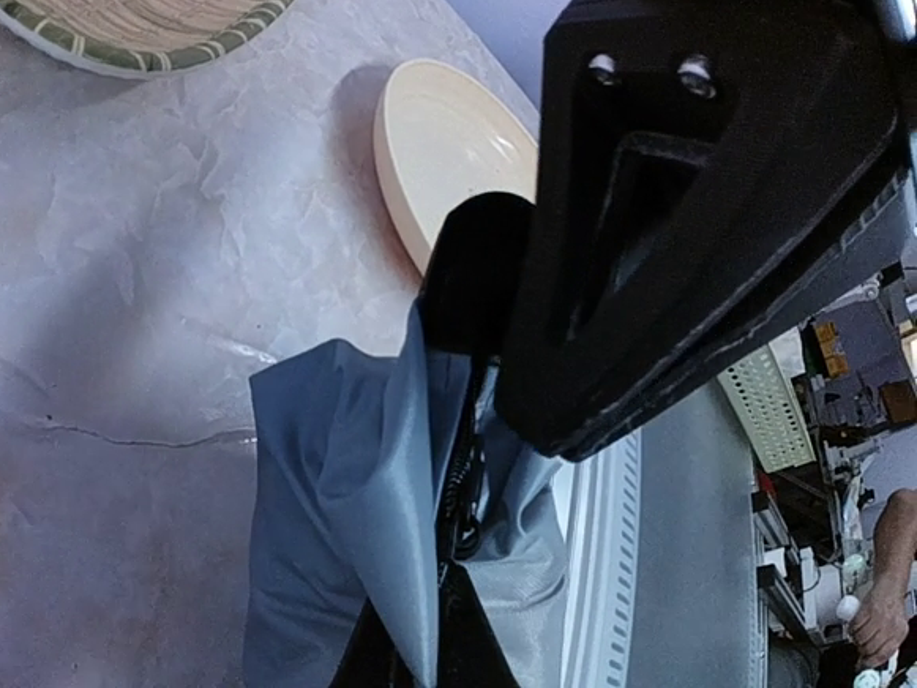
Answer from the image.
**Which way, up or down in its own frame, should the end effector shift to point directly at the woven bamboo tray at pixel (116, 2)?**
Up.

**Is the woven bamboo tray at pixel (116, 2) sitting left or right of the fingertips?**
Left!

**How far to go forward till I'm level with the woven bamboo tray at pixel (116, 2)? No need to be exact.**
About 152 mm.

